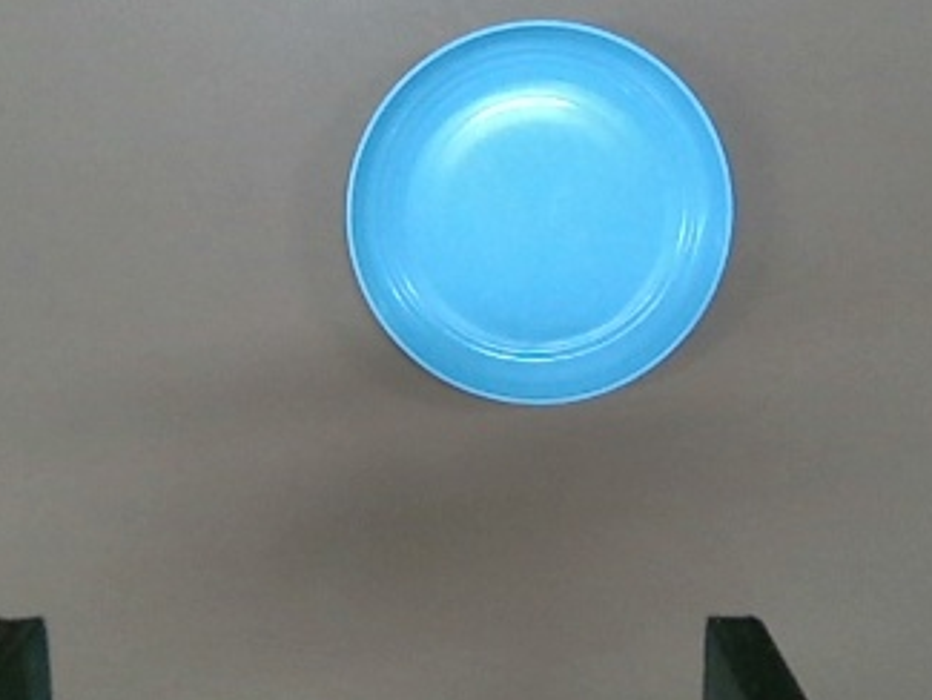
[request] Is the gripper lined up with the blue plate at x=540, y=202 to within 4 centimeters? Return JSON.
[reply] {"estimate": false}
